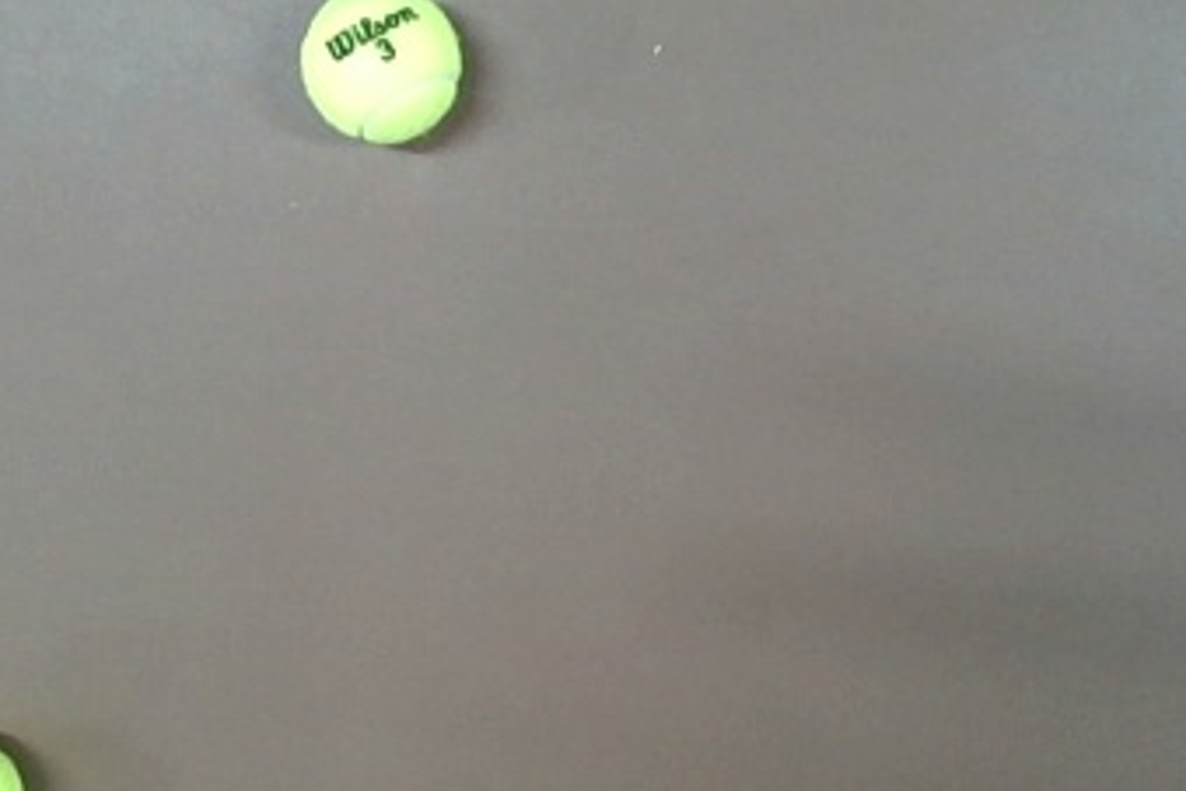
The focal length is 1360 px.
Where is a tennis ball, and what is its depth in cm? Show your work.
Pixel: (379, 57)
Endpoints: (302, 64), (460, 64)
Size in pixels = 460 − 302 = 158 px
True size ≈ 6.7 cm
Distance from the camera = focal length × true size ÷ size in pixels = 1360 × 6.7 ÷ 158 = 57.7 cm
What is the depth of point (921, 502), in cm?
65.4
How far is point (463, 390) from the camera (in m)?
0.65
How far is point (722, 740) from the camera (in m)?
0.68
